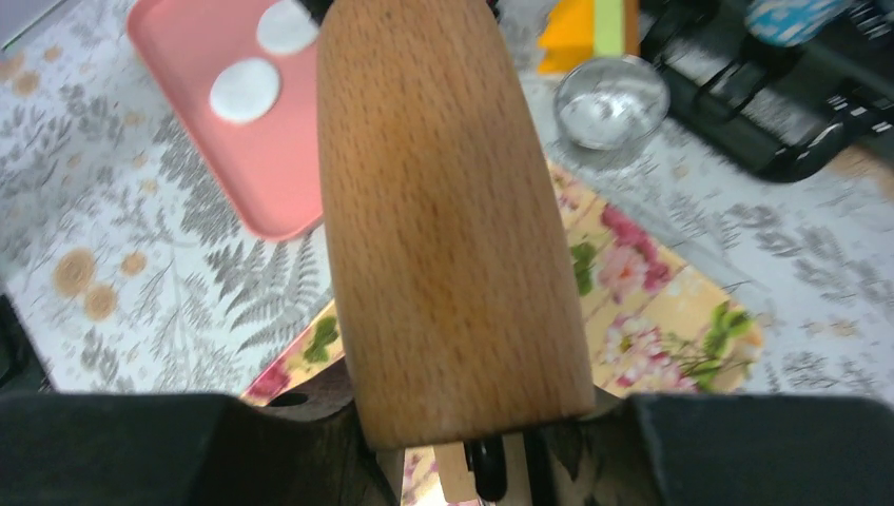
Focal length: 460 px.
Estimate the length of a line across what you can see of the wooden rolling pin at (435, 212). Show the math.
Actual span ≈ 3.8 cm
Edge pixels: (327, 235), (551, 189)
Apparent span = √((551 - 327)² + (235 - 189)²) = 229 px
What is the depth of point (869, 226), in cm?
27.8
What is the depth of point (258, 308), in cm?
33.3
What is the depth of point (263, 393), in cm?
30.4
